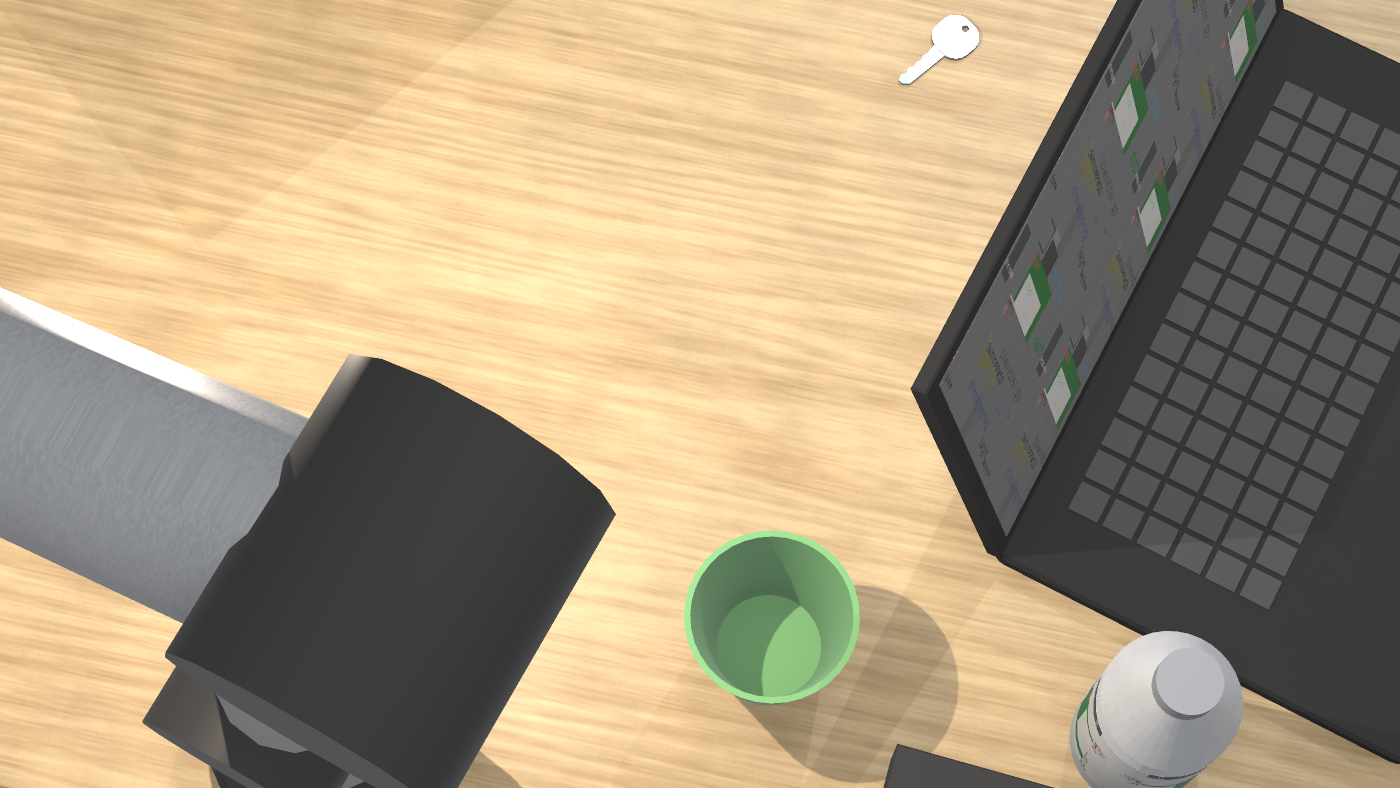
Euclidean distance the bottle at (1157, 714) to the cup at (771, 617):
0.8 feet.
pixel (798, 411) distance from lens:
4.6 feet.
camera depth of the cup at (771, 617):
4.5 feet.
closest to lens, the bottle at (1157, 714) or the key at (945, 46):
The bottle.
pixel (1134, 80) distance from lens:
4.2 feet.
camera depth of pixel (1174, 217):
4.7 feet.
pixel (1354, 284) depth estimate:
4.7 feet.
